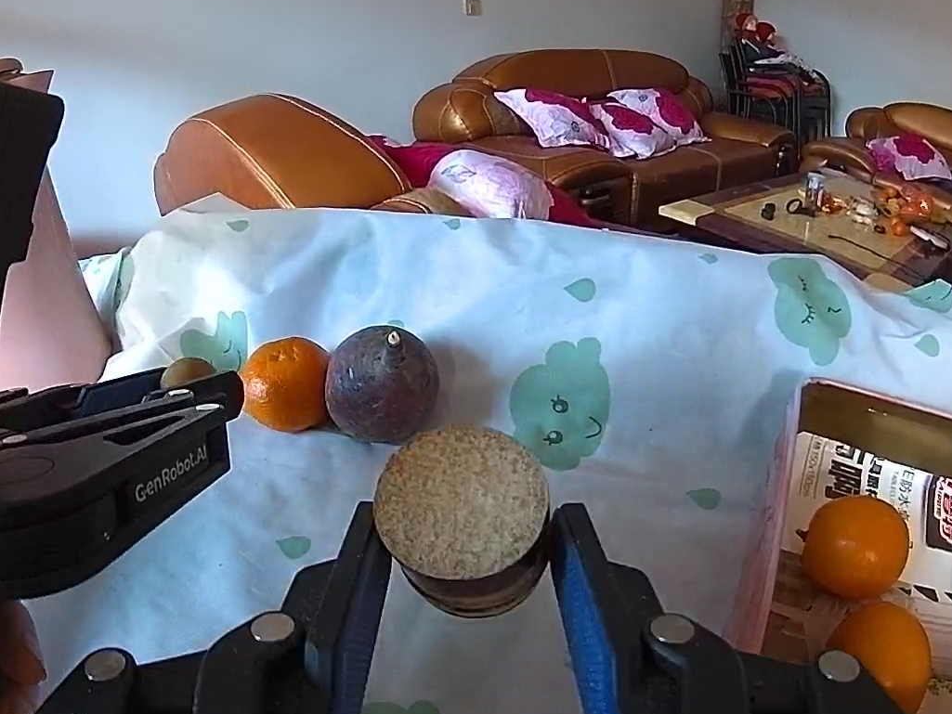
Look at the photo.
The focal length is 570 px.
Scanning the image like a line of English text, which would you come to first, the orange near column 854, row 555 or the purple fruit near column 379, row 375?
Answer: The purple fruit.
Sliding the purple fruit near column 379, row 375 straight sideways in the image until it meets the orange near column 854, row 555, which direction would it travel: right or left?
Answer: Right.
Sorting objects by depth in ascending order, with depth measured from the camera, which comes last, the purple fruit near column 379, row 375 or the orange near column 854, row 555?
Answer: The purple fruit.
